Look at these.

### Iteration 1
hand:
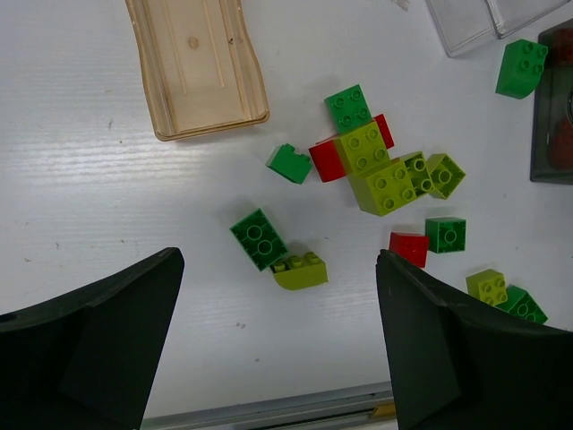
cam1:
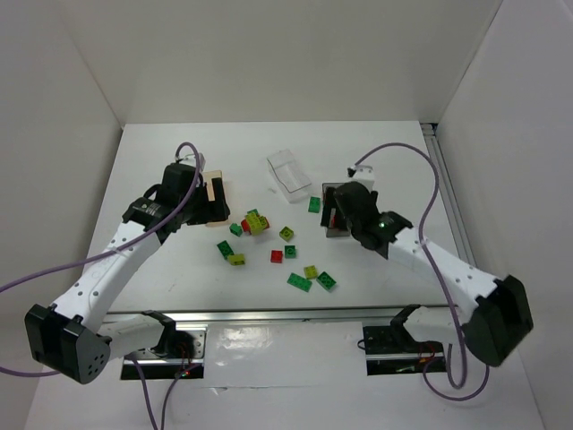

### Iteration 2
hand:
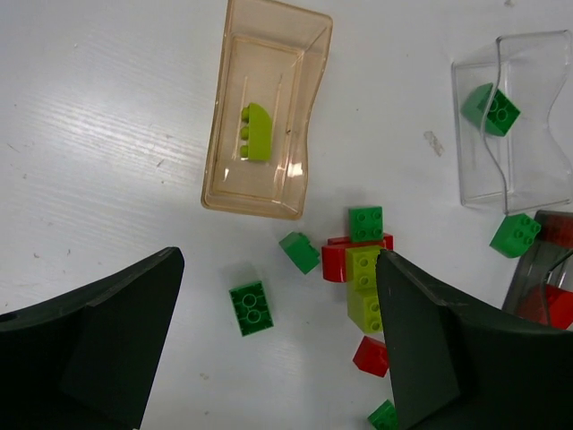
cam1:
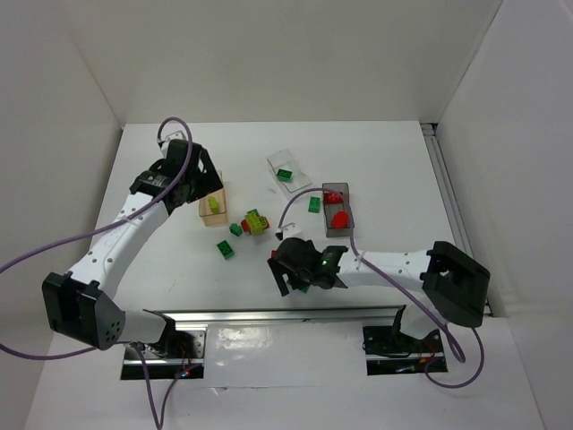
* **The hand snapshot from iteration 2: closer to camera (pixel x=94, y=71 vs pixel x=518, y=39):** pixel x=94, y=71
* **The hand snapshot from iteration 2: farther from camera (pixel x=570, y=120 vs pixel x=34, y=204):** pixel x=570, y=120
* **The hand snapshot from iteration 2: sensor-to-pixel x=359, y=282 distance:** 30cm
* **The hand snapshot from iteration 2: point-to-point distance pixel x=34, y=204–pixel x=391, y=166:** 33cm
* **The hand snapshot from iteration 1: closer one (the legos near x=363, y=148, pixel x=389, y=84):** the legos near x=363, y=148
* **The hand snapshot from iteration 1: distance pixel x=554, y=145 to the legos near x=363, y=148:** 25cm
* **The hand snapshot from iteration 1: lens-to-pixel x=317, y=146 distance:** 29cm
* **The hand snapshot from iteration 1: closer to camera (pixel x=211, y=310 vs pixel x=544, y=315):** pixel x=211, y=310
